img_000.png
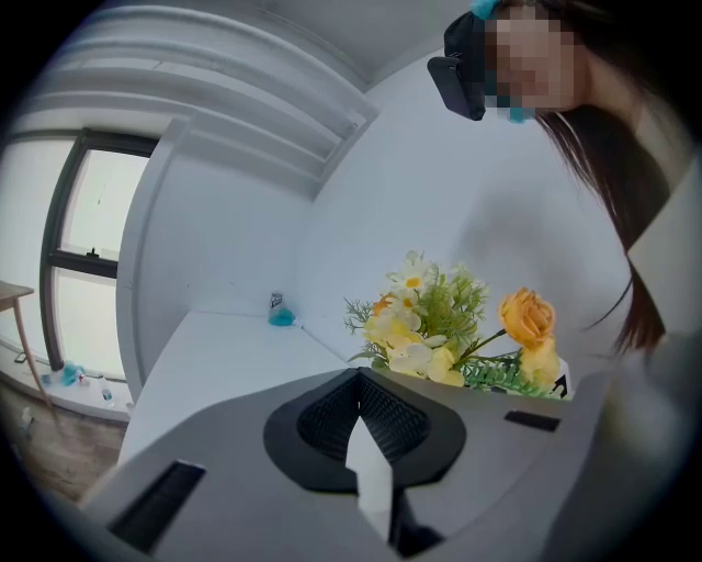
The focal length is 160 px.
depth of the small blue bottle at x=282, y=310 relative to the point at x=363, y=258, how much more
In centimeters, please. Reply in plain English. Around 36.6 centimeters deeper.
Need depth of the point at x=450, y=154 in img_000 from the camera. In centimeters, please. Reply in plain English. Roughly 38.4 centimeters.
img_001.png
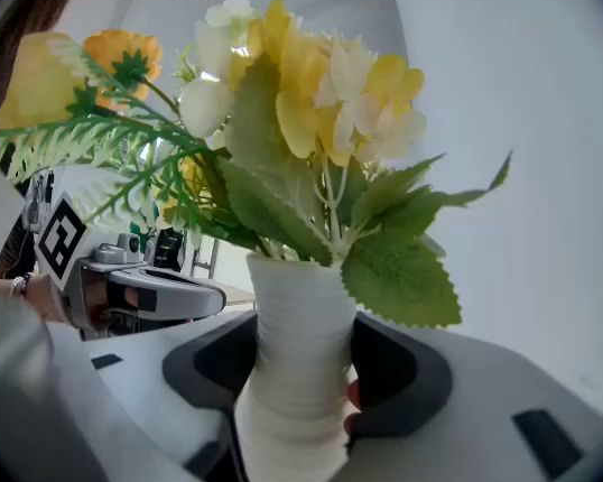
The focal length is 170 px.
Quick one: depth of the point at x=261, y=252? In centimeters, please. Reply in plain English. I'd estimate 7.7 centimeters.
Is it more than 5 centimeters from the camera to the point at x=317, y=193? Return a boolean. True
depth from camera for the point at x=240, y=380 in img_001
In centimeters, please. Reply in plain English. About 7.2 centimeters from the camera.
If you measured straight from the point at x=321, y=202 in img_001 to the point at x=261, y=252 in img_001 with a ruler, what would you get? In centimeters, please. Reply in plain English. Best guess: 3.5 centimeters.
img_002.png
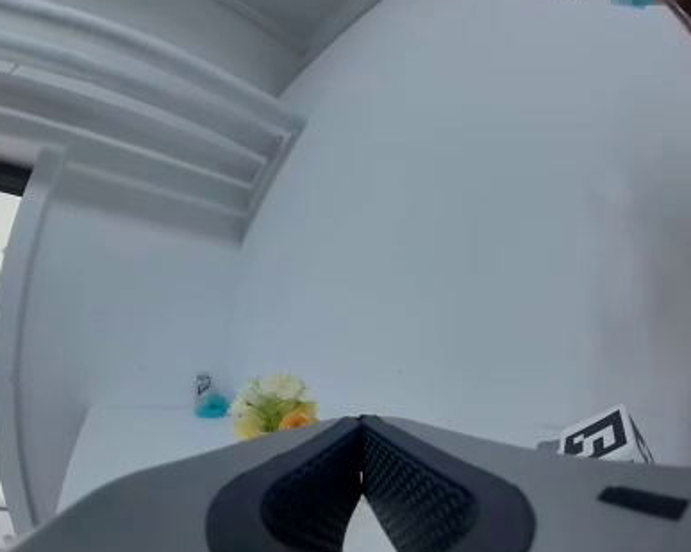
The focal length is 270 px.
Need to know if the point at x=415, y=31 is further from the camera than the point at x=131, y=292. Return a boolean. False
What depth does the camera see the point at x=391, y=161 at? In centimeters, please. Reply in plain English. About 64.7 centimeters.
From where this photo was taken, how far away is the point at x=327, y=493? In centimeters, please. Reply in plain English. Estimated at 7.7 centimeters.
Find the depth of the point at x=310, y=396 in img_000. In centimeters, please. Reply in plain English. That's 7.1 centimeters.
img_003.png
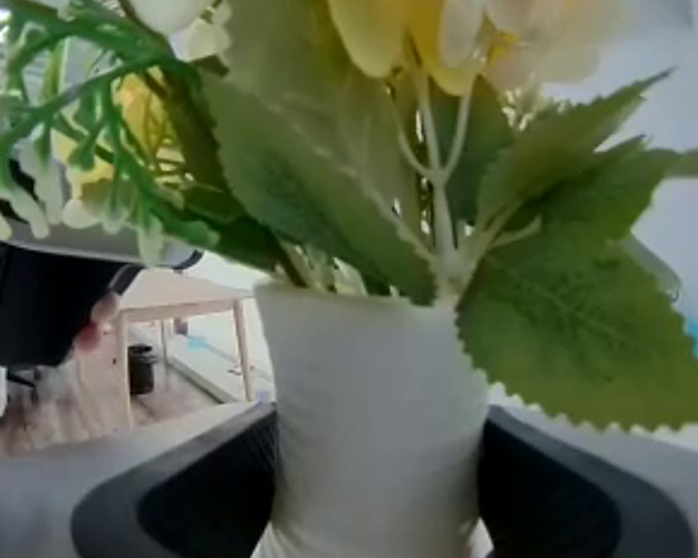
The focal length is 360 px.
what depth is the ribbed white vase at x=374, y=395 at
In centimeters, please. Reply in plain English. It's about 7.0 centimeters away.
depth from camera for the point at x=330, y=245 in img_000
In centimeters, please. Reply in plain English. Estimated at 76.4 centimeters.
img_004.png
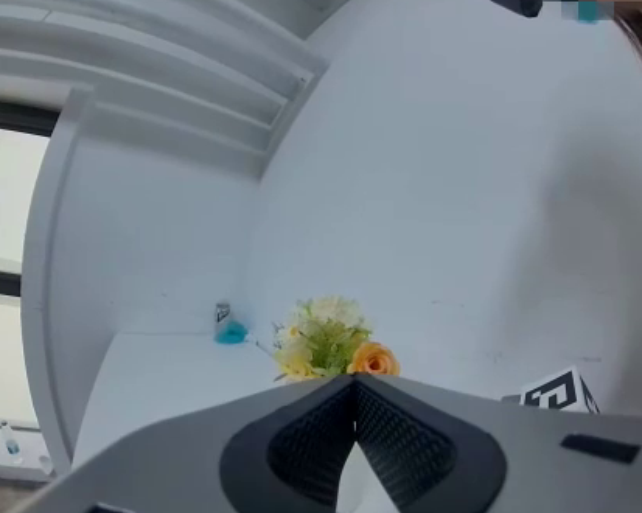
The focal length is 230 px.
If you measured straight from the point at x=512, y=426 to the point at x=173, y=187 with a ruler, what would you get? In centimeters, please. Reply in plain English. roughly 115.0 centimeters
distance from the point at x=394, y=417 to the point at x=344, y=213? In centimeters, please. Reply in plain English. Somewhere around 60.9 centimeters.
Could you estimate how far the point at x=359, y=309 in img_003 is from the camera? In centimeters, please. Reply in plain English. 6.7 centimeters from the camera.
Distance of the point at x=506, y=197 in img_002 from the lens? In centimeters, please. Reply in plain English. It's roughly 43.2 centimeters from the lens.
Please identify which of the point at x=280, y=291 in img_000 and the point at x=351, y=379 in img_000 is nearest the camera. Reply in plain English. The point at x=351, y=379 in img_000 is in front.
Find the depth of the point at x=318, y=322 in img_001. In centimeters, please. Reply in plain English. Depth: 7.0 centimeters.
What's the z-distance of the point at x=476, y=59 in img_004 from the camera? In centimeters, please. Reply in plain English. Somewhere near 37.3 centimeters.
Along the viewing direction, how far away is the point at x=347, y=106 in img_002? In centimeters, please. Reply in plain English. Maybe 82.5 centimeters.
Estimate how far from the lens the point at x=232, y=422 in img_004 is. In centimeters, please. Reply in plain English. That's 6.6 centimeters.
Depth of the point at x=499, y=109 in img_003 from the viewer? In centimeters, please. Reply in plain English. 6.2 centimeters.
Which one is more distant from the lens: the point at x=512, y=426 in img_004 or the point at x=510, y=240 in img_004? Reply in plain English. Looks like the point at x=510, y=240 in img_004.
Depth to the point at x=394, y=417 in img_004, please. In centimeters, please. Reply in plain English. Estimated at 7.0 centimeters.
